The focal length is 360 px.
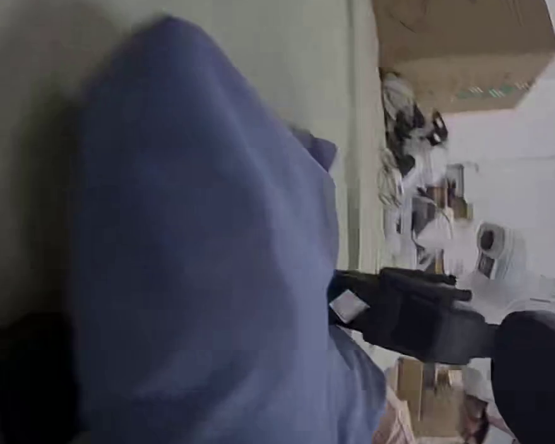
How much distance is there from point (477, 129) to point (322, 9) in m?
2.919

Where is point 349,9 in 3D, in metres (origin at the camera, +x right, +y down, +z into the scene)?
(0.101, -0.294, 0.432)

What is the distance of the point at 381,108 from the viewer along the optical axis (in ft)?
2.580

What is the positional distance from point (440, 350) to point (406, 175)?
729 mm

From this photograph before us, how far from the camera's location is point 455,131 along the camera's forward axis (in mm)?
2694

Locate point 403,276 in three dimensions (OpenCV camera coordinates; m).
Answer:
(0.079, 0.037, 0.221)

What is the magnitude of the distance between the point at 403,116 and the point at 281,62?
0.786 m

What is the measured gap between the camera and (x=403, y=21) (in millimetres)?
776

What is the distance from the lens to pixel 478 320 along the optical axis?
0.640ft

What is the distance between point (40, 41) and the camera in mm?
65

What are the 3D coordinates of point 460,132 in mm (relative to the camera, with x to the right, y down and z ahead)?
(1546, -701, 2695)

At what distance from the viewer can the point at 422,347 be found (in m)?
0.199

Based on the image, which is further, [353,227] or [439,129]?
[439,129]

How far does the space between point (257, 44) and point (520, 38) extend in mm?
857

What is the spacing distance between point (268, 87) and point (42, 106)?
0.138 meters

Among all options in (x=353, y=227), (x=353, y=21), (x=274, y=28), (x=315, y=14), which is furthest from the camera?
(x=353, y=21)

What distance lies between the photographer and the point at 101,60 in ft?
0.275

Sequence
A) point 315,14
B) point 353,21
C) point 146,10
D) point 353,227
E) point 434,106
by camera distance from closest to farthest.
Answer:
point 146,10 → point 315,14 → point 353,227 → point 353,21 → point 434,106

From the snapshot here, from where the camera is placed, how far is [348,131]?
14.86 inches

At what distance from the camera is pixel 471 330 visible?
0.194m

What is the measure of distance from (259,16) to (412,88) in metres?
0.921

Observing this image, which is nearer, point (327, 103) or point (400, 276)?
point (400, 276)

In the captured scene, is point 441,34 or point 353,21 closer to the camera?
point 353,21
